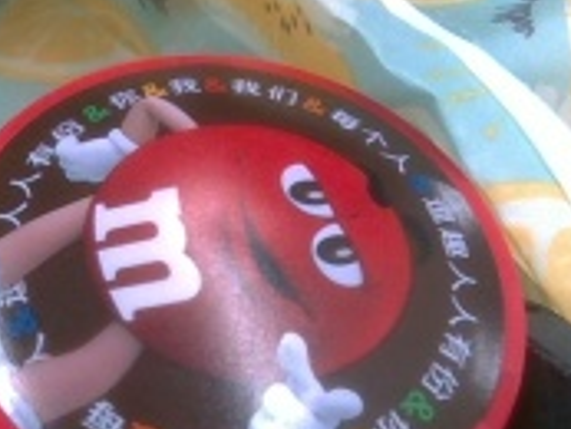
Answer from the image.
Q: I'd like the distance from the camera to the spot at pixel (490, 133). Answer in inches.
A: 3.8in, roughly.
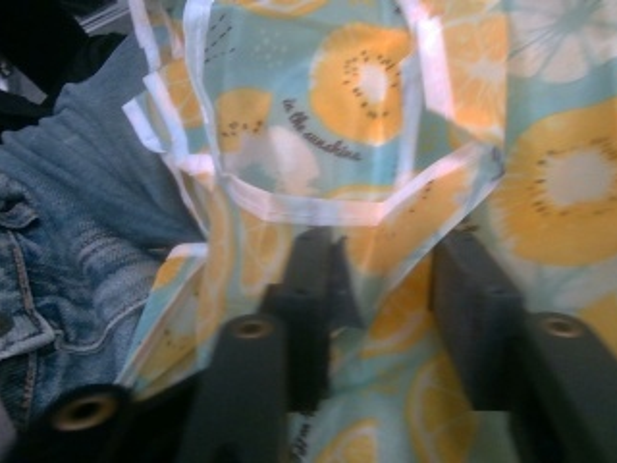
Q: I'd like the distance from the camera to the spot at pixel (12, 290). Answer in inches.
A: 6.9in, roughly.
